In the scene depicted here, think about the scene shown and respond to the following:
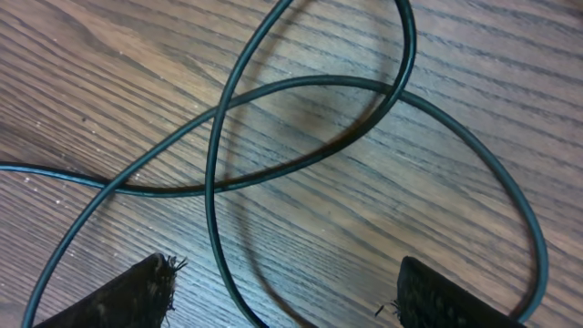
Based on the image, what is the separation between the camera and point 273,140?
14.2 cm

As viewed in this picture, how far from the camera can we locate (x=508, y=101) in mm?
131

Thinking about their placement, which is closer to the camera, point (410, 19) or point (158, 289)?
point (158, 289)

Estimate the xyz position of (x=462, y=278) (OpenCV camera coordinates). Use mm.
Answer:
(83, 56, 141)

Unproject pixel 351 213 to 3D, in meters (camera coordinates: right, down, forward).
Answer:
(0.030, 0.025, 0.142)

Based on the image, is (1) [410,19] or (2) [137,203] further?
(2) [137,203]

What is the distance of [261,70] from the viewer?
0.457 feet

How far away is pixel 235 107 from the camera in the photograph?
0.142m

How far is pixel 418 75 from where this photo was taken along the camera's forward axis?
0.437ft

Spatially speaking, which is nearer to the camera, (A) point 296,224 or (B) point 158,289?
(B) point 158,289

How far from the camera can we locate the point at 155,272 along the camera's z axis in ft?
0.278

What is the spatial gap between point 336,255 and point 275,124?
0.232ft

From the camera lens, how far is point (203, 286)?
15.3cm

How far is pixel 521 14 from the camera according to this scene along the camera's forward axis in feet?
0.416

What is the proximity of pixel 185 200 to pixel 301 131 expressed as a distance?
68 millimetres

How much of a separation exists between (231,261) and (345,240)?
5.9 centimetres

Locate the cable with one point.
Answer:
(272, 91)
